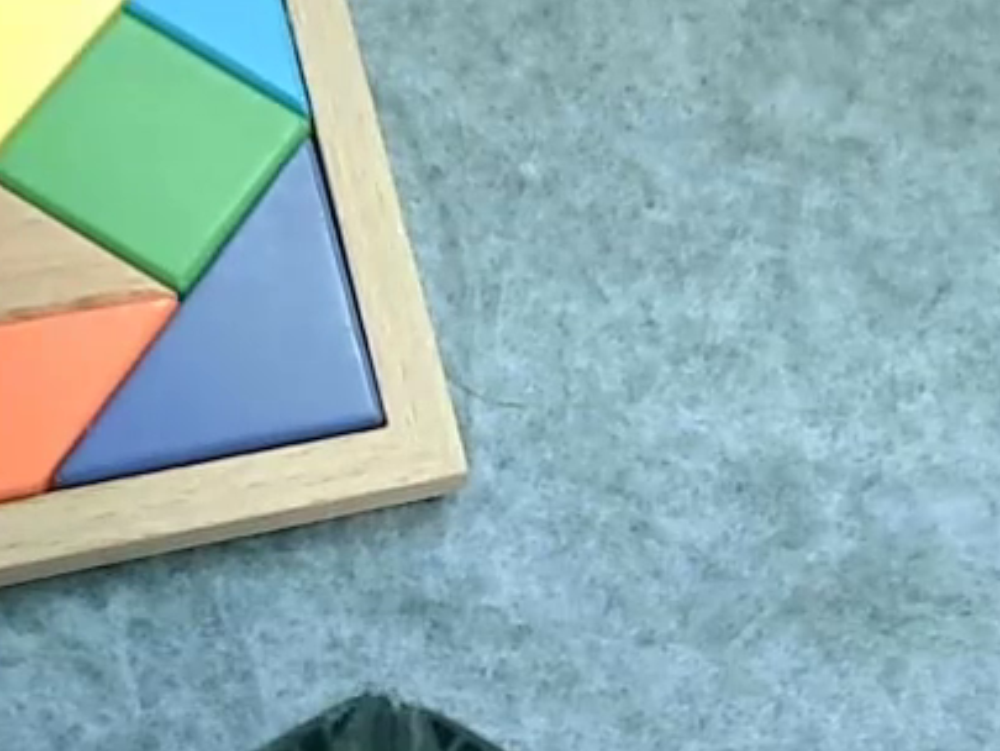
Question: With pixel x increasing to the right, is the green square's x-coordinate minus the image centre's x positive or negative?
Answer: negative

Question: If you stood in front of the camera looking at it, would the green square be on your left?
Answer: no

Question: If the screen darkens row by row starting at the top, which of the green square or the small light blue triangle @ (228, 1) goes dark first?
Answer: the small light blue triangle

